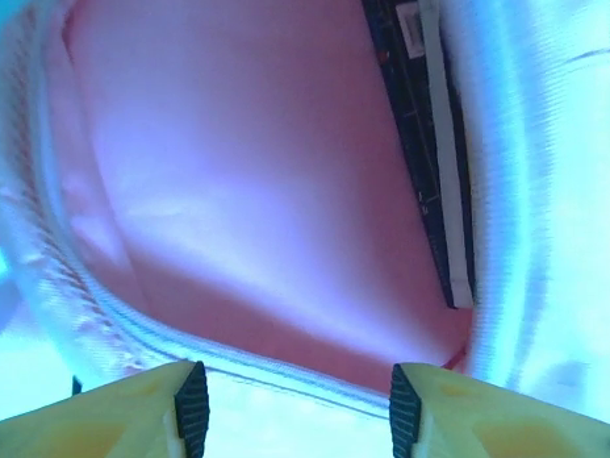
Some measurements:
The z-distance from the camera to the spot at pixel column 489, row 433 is 7 cm.
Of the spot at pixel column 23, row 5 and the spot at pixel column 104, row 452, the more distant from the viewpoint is the spot at pixel column 23, row 5.
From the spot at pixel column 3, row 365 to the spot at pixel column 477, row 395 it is 18 cm.
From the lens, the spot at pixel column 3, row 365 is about 19 cm away.
